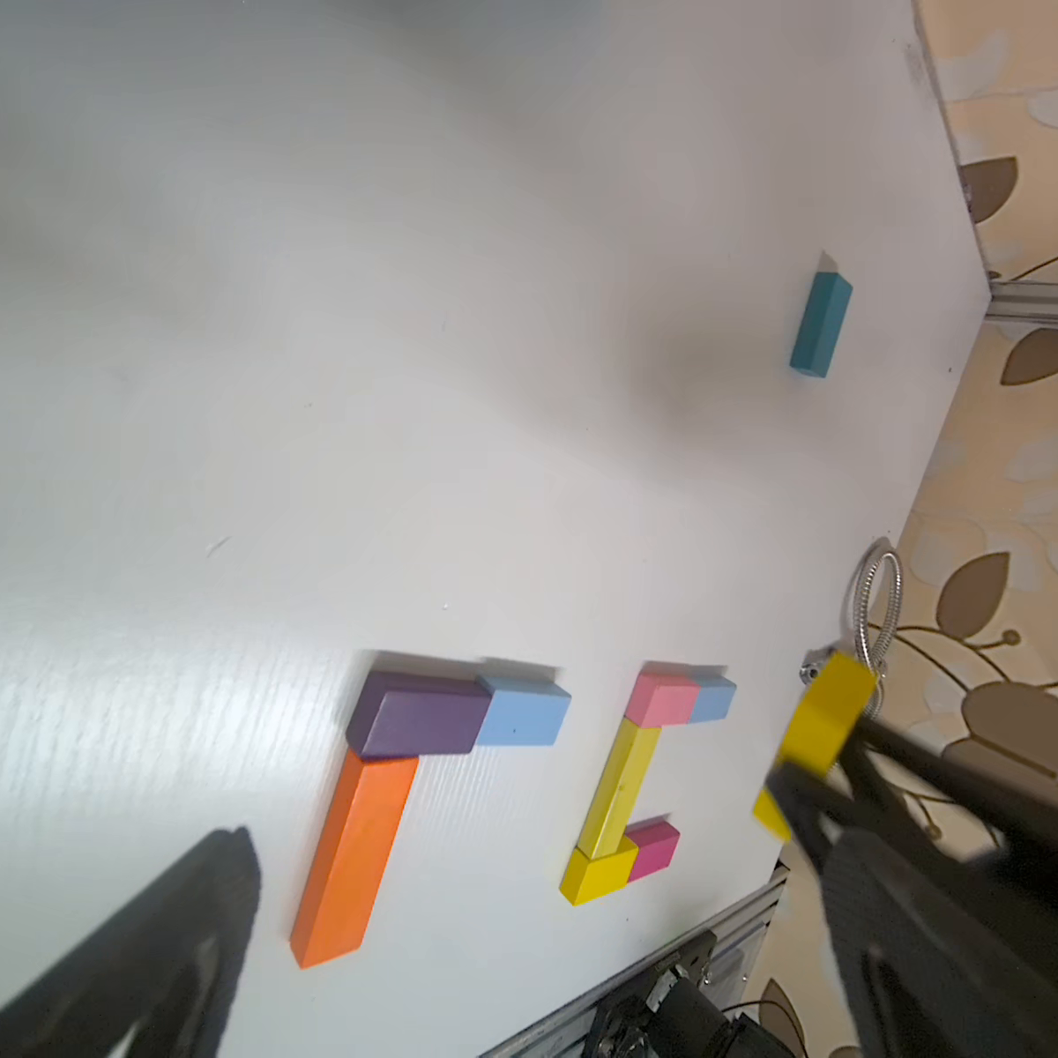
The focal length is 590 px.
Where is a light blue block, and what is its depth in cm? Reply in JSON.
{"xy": [529, 703], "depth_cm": 29.4}
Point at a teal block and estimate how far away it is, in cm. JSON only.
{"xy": [829, 295], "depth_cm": 38.7}
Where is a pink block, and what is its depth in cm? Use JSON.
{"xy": [664, 696], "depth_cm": 38.5}
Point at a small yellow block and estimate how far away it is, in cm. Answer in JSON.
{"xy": [599, 875], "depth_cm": 39.6}
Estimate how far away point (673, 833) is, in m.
0.462
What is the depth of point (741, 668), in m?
0.488
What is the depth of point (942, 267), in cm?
54.2
